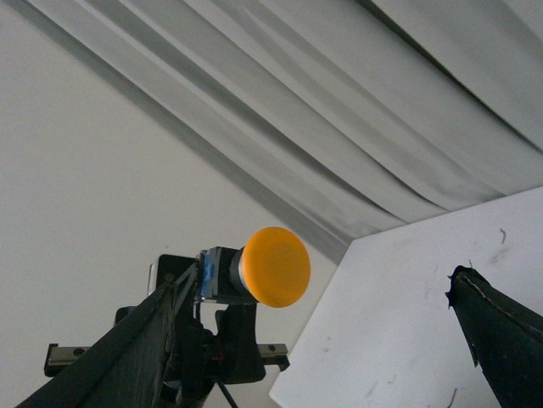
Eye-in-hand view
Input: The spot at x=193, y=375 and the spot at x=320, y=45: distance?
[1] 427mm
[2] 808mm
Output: 1
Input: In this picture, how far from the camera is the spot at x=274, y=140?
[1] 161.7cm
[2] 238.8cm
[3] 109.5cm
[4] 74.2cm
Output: 4
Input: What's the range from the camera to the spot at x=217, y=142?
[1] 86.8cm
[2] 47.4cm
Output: 1
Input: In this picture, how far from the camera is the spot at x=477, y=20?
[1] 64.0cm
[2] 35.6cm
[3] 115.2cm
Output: 2
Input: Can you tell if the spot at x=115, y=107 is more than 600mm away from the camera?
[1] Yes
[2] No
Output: 1
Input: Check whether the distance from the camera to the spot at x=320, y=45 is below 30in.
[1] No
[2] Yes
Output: 2
